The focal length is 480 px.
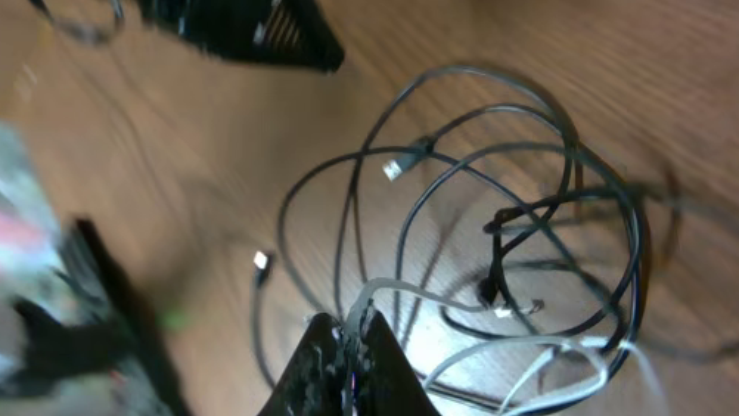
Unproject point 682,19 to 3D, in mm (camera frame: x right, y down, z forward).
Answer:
(197, -119, 308)

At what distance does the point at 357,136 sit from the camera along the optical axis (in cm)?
42.7

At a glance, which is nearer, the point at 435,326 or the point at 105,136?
the point at 435,326

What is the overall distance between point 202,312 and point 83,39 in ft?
1.656

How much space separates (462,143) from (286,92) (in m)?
0.197

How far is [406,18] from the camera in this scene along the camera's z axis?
411 millimetres

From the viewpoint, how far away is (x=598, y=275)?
0.321m

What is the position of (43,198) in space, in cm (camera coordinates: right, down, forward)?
(-52.1, -1.5, 72.8)

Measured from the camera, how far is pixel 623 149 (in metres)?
0.319

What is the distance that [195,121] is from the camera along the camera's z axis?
1.797 feet

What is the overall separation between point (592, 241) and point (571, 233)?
0.013 metres

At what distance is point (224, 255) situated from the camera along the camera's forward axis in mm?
501

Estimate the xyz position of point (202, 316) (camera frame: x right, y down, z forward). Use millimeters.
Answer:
(-180, 117, 511)

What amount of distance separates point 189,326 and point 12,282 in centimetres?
86.5

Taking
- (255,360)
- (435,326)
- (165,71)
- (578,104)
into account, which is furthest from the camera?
(165,71)

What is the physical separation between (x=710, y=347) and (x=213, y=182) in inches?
17.68

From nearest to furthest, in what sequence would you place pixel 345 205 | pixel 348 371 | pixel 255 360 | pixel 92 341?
pixel 348 371 → pixel 345 205 → pixel 255 360 → pixel 92 341

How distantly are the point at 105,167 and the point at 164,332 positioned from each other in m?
0.259

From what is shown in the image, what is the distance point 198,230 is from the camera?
0.527m

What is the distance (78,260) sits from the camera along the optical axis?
1.988 ft

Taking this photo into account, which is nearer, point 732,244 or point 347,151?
point 732,244

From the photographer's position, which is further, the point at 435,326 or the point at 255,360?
the point at 255,360

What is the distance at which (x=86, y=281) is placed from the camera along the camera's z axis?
1.925 feet
